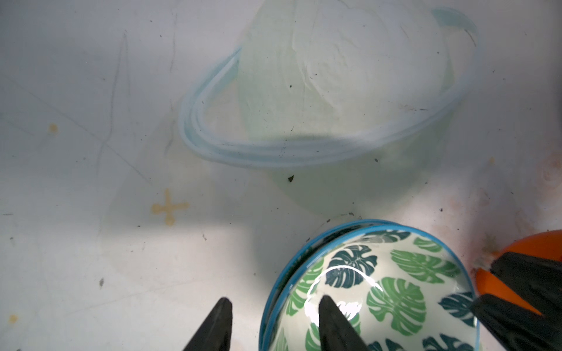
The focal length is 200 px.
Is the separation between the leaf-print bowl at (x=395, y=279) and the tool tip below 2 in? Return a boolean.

false

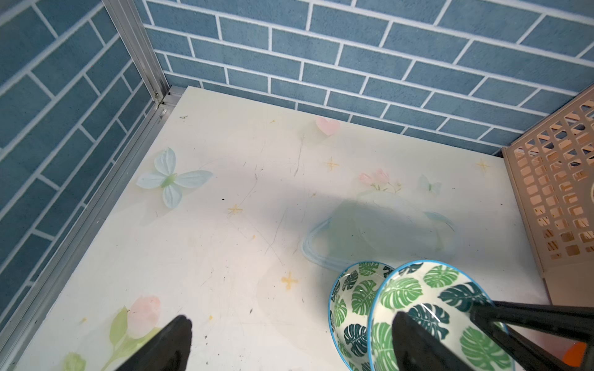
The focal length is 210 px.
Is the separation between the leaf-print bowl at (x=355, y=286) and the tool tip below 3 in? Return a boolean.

false

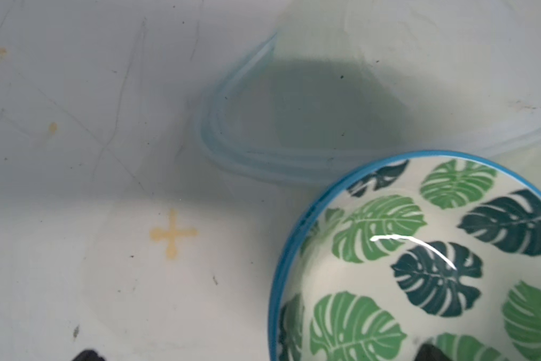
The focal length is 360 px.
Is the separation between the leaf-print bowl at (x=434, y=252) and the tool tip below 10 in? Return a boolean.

true

